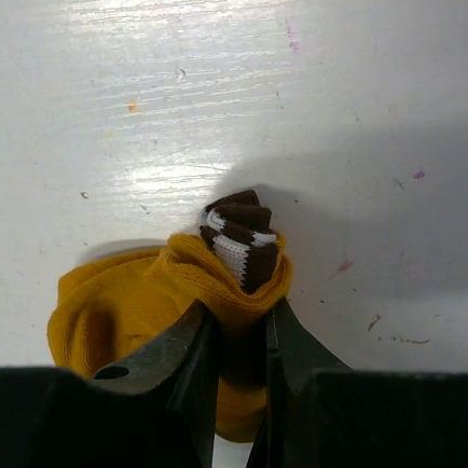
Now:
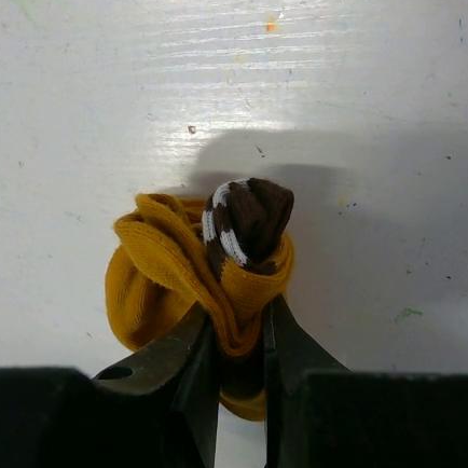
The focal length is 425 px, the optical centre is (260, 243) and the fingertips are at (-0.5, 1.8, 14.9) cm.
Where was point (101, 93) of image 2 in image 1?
[1, 170]
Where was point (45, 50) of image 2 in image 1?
out of view
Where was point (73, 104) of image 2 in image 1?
out of view
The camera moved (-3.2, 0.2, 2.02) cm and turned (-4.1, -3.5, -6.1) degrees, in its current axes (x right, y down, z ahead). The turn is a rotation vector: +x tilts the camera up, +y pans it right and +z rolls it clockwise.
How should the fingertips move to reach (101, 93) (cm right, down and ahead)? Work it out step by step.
In image 1: (1, 170)
Lens distortion: small
Corrected for the turn = (1, 170) rotated by (4.1, 3.5, 6.1) degrees = (42, 116)
Disparity in x = 42 - 101 = -59 px
Pixels from centre = 42 - 260 = -218 px
Depth = (focal length · move right - pixels from centre · move ahead) / disparity = (425 · (-3.2) - (-218) · 2.02) / (-59) = (-1360 - (-440.36)) / (-59) = -919.64 / (-59) = 15.6 cm
Right of the camera = (x - centre x) · depth / focal length = (101 - 260) · 15.6 / 425 = -5.8 cm
Down from the camera = (y - centre y) · depth / focal length = (93 - 243) · 15.6 / 425 = -5.5 cm
Offset = (right, down, depth) - fingertips = (-5.8, -5.5, 15.6) - (-0.5, 1.8, 14.9) = (-5.3, -7.3, 0.7) cm
Between the fingers? no
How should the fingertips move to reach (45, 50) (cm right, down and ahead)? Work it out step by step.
In image 1: out of view, so can't triangulate
Depth by eye ≈ 14.9 cm
Right of the camera = (x - centre x) · depth / focal length = (45 - 260) · 14.9 / 425 = -7.5 cm
Down from the camera = (y - centre y) · depth / focal length = (50 - 243) · 14.9 / 425 = -6.8 cm
Offset = (right, down, depth) - fingertips = (-7.5, -6.8, 14.9) - (-0.5, 1.8, 14.9) = (-7.0, -8.6, 0.0) cm
Between the fingers? no
